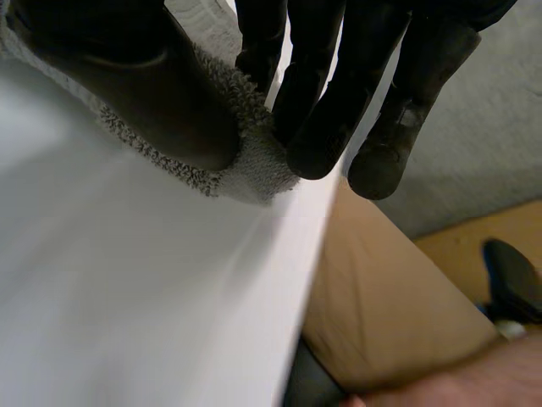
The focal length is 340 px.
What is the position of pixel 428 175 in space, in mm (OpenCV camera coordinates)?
(397, -61, 824)

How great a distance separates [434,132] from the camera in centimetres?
74.3

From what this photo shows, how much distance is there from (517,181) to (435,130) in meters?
0.228

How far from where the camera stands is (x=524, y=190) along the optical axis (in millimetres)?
768

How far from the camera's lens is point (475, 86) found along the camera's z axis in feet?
2.149

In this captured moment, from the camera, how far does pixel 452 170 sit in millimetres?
791

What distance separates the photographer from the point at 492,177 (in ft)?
2.534

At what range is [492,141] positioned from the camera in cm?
71.7

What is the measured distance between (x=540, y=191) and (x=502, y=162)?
0.390 ft

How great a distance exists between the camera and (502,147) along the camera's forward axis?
28.26 inches

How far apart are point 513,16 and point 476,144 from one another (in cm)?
25.7

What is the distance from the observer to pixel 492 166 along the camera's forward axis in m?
0.755

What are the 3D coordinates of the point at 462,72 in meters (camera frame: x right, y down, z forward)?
(0.379, -0.249, 0.643)

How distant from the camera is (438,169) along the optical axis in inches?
31.55

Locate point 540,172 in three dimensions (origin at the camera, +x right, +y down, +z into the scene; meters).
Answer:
(0.601, -0.062, 0.728)
